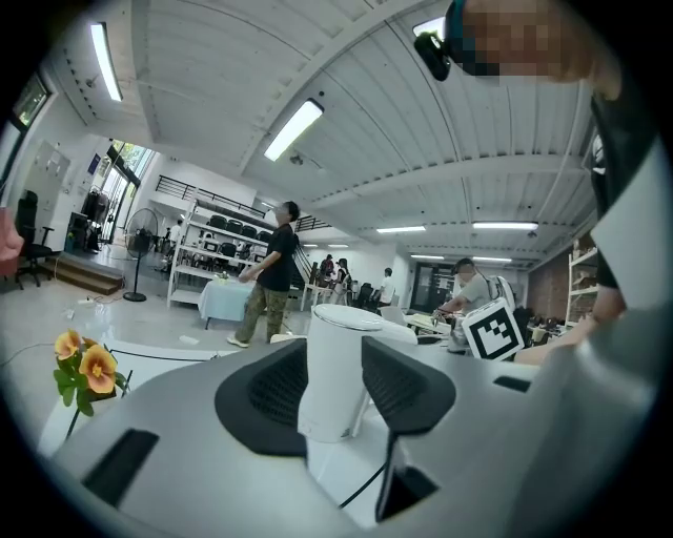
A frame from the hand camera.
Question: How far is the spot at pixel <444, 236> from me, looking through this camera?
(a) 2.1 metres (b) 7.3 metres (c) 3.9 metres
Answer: (c)

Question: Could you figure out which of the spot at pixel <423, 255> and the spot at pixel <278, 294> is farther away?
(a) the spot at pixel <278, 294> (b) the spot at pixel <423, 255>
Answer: (b)

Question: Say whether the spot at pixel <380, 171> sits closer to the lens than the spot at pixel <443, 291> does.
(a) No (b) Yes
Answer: (b)

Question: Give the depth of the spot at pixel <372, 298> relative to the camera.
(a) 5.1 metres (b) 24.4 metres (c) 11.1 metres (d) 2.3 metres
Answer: (a)

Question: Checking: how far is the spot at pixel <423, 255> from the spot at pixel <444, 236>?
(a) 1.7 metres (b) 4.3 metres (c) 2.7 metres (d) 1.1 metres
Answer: (d)

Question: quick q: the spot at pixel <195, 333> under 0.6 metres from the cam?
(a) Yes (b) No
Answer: (b)

